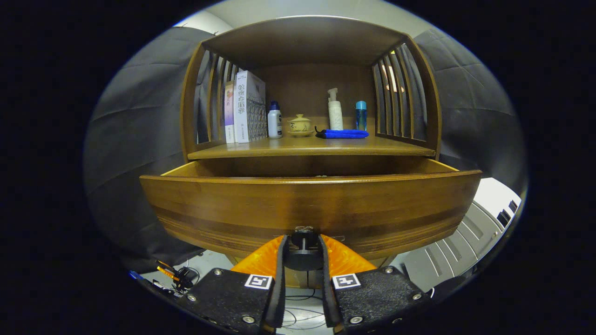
Range to the drawer seen at (307, 205)? 0.146 m.
Camera-to-surface at (208, 127) range? 0.345 m.
Say the depth of the surface at (291, 131). 0.474 m.
Using depth, how far is the pump bottle seen at (335, 111) from the drawer seen at (307, 205)? 0.422 m.
Quick one: depth of the countertop seen at (307, 146)? 0.279 m.
Is the pump bottle seen at (335, 111) further away from the camera than the surface at (329, 219)? Yes.
From the camera's point of view, is the knob seen at (303, 254) or the books seen at (244, 106) farther away? The books.
